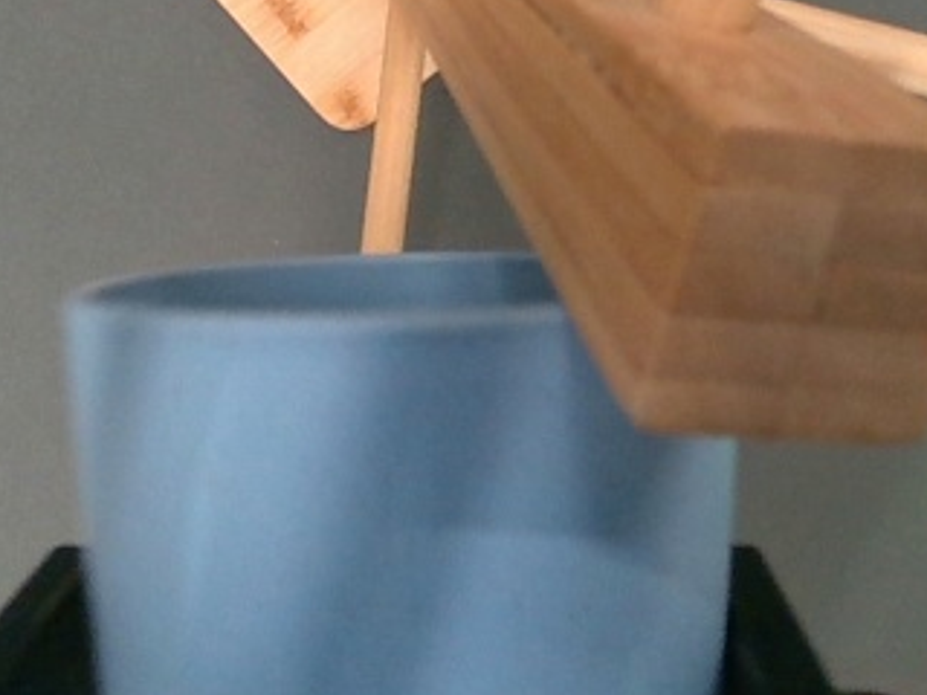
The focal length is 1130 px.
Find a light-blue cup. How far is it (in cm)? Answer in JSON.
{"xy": [407, 592], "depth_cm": 10.4}
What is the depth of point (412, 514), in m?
0.102
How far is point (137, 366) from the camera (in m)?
0.107
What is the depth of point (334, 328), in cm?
9.9
